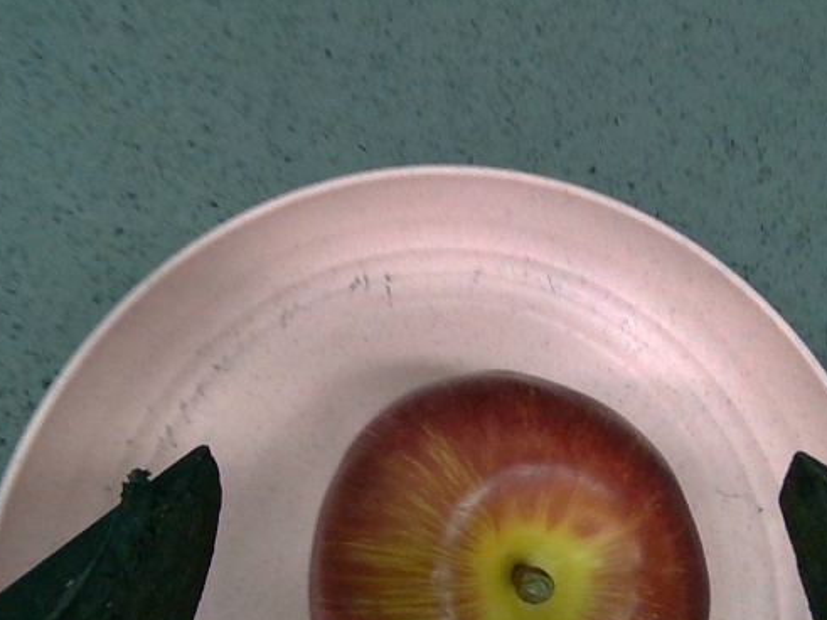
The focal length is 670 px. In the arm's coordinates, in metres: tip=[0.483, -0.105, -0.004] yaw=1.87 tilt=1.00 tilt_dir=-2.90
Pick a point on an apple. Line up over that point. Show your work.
Apple: pixel (509, 582)
Where the gripper would land: (484, 496)
Error right in the picture ≈ 0.004 m
Error up in the picture ≈ -0.014 m
Picture right, in the arm's axes = (cos(yaw), sin(yaw)) = (cos(1.87), sin(1.87)) = (-0.295, 0.956)
Picture up, in the arm's axes = (-sin(yaw), cos(yaw)) = (-0.956, -0.295)
Move = error right × picture right + error up × picture up = 0.004 × (-0.295, 0.956) + (-0.014) × (-0.956, -0.295) = (0.012, 0.008) m
Target = tip + move = (0.483, -0.105) + (0.012, 0.008) = (0.495, -0.097) m
Distance to move = √(0.012² + 0.008²) = 0.014 m
Lined up before moving (within 0.02 m)? 0.014 < 0.02, so yes
